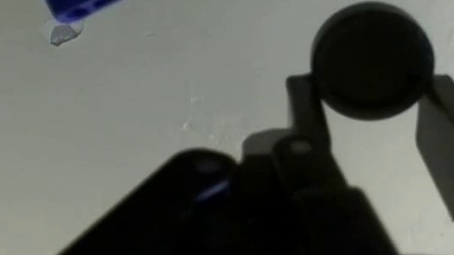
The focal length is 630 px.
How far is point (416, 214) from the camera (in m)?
0.32
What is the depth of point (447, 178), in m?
0.15
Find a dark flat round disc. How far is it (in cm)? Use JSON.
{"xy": [372, 59], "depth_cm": 16.9}
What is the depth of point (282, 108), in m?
0.31
